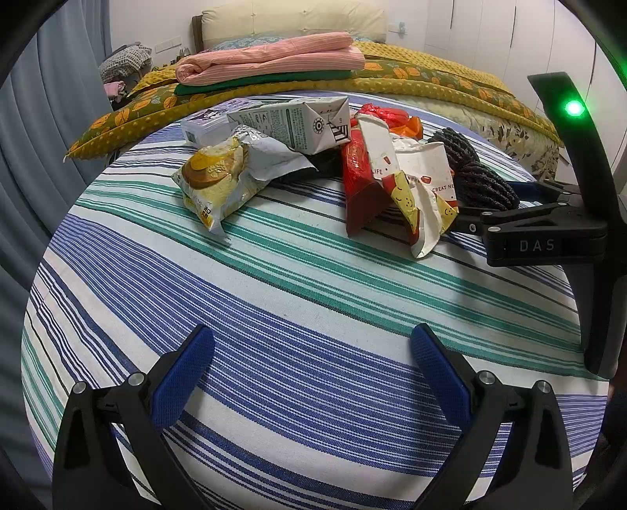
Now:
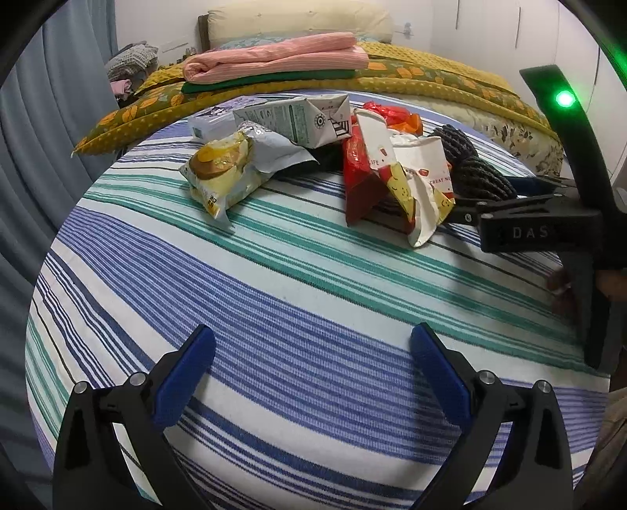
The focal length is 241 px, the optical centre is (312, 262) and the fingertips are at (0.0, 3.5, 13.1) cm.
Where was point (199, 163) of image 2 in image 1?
[192, 172]
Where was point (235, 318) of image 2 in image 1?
[233, 337]
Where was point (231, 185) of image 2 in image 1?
[226, 194]
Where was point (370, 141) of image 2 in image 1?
[373, 149]
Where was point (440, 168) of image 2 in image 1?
[443, 175]
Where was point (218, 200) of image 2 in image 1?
[213, 211]
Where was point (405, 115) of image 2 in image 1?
[404, 118]
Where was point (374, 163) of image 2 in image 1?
[377, 172]
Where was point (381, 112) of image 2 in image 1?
[380, 114]
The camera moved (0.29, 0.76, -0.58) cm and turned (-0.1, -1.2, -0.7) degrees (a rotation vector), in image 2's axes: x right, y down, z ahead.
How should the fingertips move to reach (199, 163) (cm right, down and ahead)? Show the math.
In image 1: (192, 172)
Lens distortion: too large to triangulate
Estimated depth ≈ 14.8 cm
Right of the camera ≈ -8.1 cm
Down from the camera ≈ -7.1 cm
From the fingertips = (right, down, depth) - fingertips = (-8.1, -7.1, 14.8) - (0.0, 3.5, 13.1) = (-8.1, -10.6, 1.7) cm
Is that point where the fingertips would close? no
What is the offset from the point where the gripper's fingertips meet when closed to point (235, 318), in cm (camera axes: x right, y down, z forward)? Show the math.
In image 1: (233, 337)
Lens distortion: too large to triangulate
Estimated depth ≈ 11.9 cm
Right of the camera ≈ -4.1 cm
Down from the camera ≈ 3.0 cm
From the fingertips = (right, down, depth) - fingertips = (-4.1, 3.0, 11.9) - (0.0, 3.5, 13.1) = (-4.1, -0.5, -1.2) cm
Is that point where the fingertips would close? maybe
